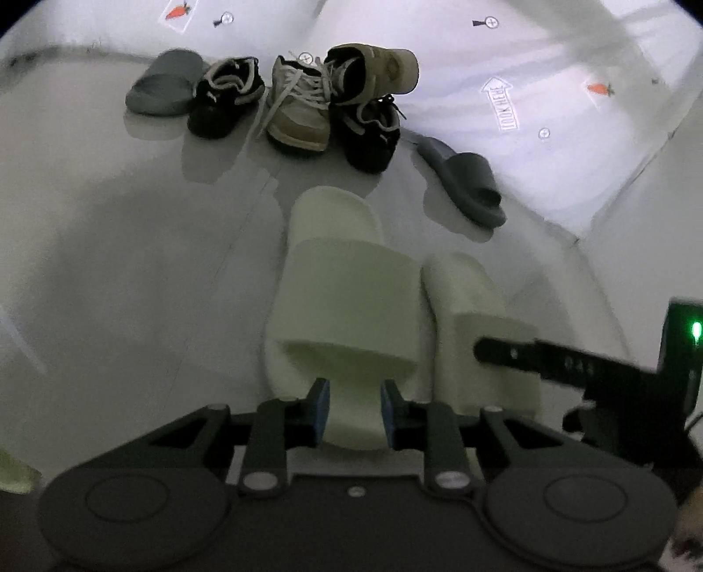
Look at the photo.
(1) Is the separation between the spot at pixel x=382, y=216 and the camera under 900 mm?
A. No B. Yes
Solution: B.
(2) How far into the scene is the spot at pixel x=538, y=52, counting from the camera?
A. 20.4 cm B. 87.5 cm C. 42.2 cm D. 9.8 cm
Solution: C.
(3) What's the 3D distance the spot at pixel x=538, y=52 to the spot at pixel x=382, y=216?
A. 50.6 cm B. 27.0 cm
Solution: A.
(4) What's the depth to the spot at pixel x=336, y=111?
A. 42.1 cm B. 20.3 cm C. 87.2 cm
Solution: A.
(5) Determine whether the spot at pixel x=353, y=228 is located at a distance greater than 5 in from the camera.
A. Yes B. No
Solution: A.
